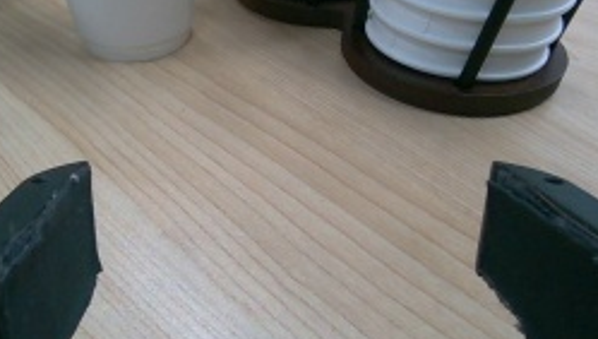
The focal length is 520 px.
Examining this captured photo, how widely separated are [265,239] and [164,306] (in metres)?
0.042

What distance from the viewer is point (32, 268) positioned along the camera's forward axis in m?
0.067

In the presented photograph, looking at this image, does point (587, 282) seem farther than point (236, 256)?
No

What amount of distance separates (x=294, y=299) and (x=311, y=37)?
0.169 metres

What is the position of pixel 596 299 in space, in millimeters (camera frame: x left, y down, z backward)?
(-39, 17, -74)

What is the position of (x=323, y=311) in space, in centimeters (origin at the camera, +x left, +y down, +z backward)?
(-0.7, 4.3, -16.2)

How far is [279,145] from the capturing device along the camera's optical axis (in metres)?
0.219

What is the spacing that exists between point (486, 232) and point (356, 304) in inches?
2.98

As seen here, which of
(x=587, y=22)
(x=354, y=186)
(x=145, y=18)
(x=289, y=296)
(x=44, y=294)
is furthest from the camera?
(x=587, y=22)

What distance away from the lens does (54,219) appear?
74mm

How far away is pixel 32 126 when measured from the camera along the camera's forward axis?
21.7cm

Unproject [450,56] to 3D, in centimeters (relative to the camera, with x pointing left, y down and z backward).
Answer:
(-6.5, -4.9, -23.4)

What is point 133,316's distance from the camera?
15.4 centimetres

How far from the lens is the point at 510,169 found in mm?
94

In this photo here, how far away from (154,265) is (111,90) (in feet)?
0.358

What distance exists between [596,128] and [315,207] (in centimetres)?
13.6

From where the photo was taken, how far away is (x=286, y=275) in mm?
171

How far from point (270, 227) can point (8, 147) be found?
0.117 m

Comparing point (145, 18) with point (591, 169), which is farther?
point (145, 18)

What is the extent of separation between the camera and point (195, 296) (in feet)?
0.530

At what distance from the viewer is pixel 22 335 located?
0.064m

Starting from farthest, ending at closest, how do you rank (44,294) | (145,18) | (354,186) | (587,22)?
1. (587,22)
2. (145,18)
3. (354,186)
4. (44,294)

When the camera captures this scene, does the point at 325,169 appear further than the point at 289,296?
Yes
